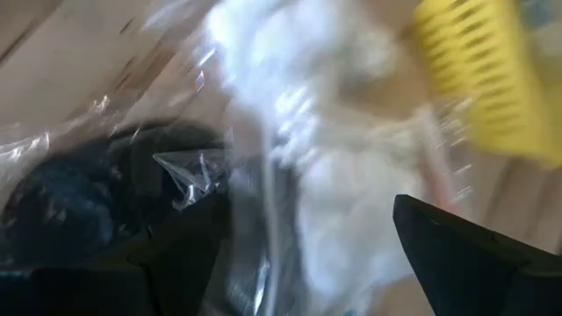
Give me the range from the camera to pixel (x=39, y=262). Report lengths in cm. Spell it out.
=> ten centimetres
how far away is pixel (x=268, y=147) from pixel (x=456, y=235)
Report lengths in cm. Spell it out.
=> seven centimetres
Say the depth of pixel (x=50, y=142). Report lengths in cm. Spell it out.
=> eleven centimetres
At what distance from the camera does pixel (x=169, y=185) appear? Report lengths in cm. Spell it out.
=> eleven centimetres
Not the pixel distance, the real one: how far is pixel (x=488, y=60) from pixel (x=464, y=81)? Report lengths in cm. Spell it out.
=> two centimetres
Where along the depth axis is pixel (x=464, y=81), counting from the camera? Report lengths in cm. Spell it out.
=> sixteen centimetres
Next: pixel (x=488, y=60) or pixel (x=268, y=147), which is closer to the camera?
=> pixel (x=268, y=147)
